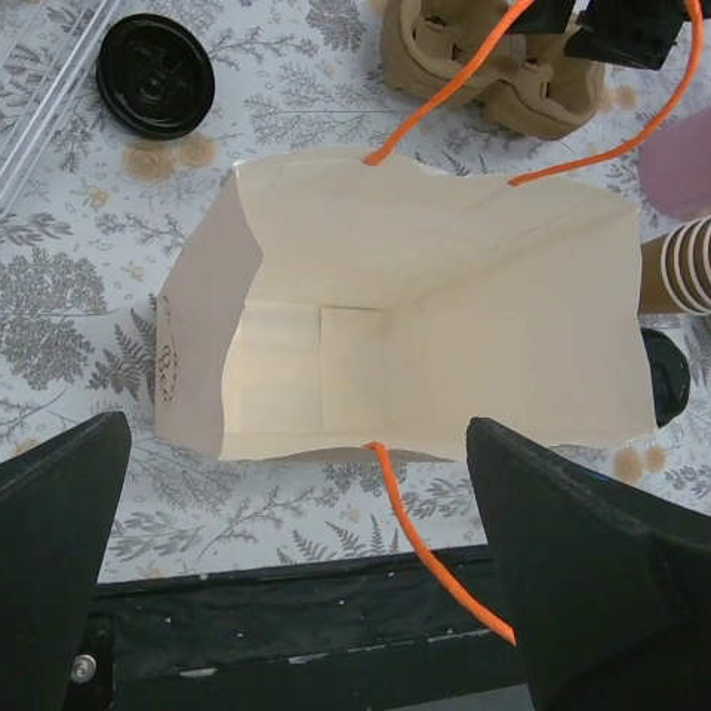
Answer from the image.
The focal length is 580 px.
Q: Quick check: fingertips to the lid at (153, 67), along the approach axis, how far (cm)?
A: 38.8 cm
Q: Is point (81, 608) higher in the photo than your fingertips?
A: no
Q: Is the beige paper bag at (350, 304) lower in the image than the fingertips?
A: no
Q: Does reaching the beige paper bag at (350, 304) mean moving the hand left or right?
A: right
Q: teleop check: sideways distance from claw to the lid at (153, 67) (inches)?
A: left: 4.6 in
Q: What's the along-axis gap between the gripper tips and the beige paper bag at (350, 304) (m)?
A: 0.271 m
